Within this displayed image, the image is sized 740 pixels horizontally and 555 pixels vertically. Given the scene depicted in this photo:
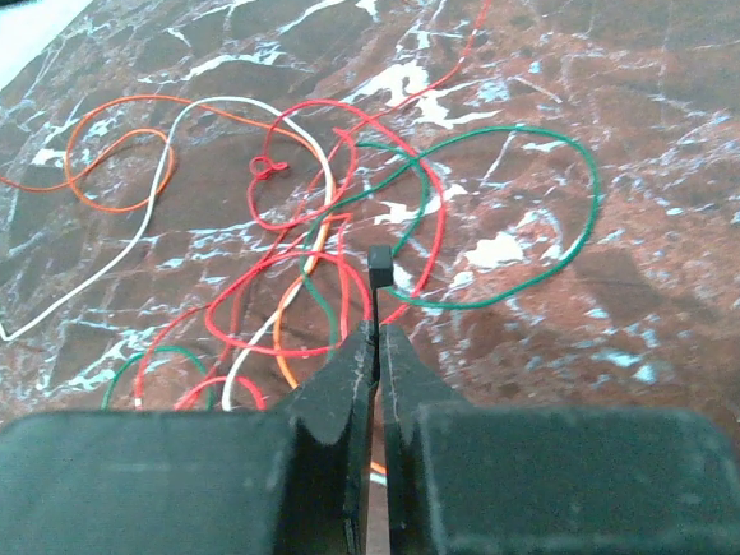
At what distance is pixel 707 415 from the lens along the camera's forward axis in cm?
14.2

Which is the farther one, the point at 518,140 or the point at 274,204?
the point at 274,204

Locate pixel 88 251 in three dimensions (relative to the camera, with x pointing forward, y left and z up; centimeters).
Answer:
(30.8, 17.2, 1.6)

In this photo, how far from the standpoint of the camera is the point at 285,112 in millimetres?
297

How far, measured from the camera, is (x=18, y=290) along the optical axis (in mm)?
317

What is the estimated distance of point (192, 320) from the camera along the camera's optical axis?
0.243 m

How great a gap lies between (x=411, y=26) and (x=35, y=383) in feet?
0.951

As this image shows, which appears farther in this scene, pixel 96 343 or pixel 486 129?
pixel 96 343

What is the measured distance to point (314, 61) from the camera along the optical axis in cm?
31.8

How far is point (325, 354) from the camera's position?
0.204 meters

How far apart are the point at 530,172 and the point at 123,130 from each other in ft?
0.997

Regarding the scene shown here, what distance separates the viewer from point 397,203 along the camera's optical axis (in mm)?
230

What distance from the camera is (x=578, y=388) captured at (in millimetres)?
160

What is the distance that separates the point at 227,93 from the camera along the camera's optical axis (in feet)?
1.114

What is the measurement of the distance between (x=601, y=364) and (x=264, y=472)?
0.154m

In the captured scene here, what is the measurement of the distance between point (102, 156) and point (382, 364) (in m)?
0.338

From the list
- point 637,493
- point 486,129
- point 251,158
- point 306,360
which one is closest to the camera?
point 637,493

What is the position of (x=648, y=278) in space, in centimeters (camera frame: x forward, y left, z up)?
(16.9, -9.6, 0.0)

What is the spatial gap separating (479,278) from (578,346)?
4.5 centimetres

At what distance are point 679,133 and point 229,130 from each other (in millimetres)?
247

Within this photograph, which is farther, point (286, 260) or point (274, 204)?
point (274, 204)

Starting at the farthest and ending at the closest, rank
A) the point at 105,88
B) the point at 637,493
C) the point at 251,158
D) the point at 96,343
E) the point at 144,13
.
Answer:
1. the point at 144,13
2. the point at 105,88
3. the point at 251,158
4. the point at 96,343
5. the point at 637,493

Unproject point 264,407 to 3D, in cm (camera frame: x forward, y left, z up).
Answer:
(20.2, 4.2, -5.2)
